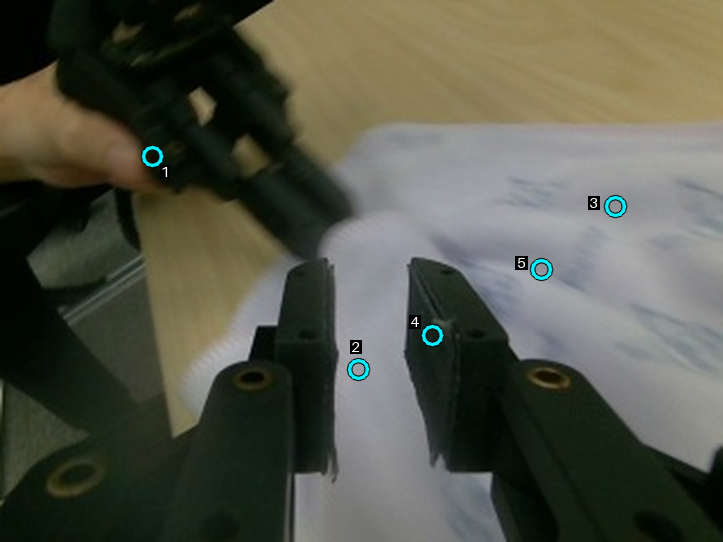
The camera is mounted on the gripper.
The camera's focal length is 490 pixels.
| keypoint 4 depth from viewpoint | 8.7 centimetres |
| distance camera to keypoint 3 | 18.6 centimetres |
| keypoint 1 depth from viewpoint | 18.7 centimetres |
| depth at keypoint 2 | 18.0 centimetres |
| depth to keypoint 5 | 17.9 centimetres |
